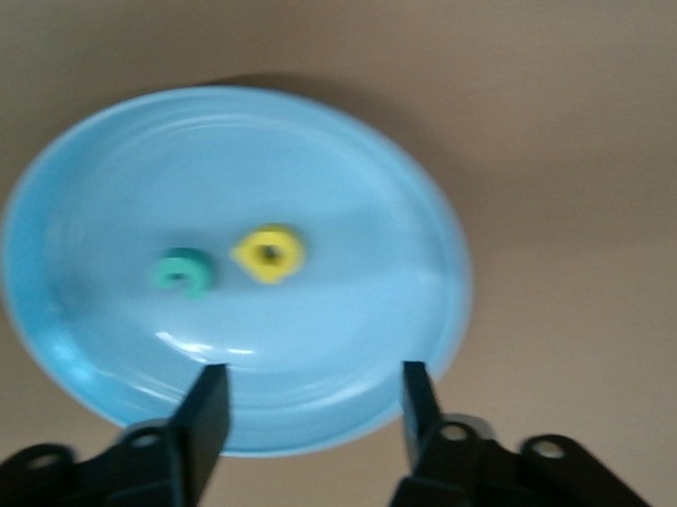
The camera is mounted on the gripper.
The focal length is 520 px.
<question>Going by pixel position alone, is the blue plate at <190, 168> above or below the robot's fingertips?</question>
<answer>above</answer>
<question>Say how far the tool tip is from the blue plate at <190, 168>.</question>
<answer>10.2 centimetres</answer>
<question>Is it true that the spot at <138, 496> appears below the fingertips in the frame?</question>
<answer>yes</answer>
